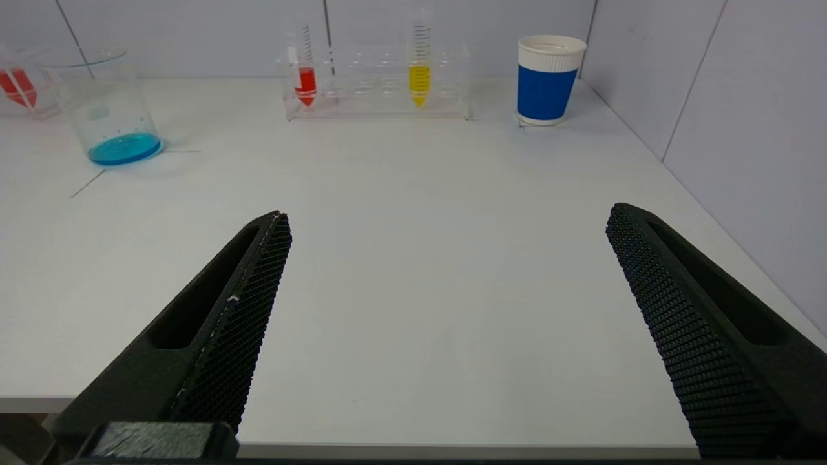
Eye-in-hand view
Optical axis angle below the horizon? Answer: 38°
